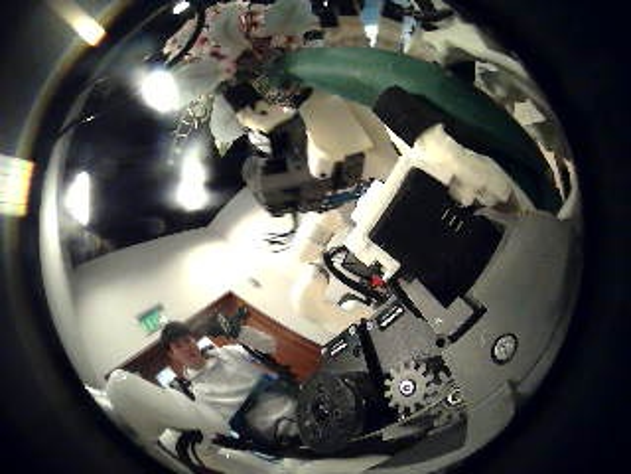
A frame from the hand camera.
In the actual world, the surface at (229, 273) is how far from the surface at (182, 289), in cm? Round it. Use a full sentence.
The distance separating the surface at (229, 273) and the surface at (182, 289) is roughly 60 cm.
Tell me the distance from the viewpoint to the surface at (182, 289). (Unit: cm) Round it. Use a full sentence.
The surface at (182, 289) lies at roughly 120 cm from the camera.
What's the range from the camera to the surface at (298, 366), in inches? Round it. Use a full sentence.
Relative to the camera, the surface at (298, 366) sits at a depth of 45 in.
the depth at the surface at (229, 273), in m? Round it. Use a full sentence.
In this image, the depth of the surface at (229, 273) is roughly 1.67 m.
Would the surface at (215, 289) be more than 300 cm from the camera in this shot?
no
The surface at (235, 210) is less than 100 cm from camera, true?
no
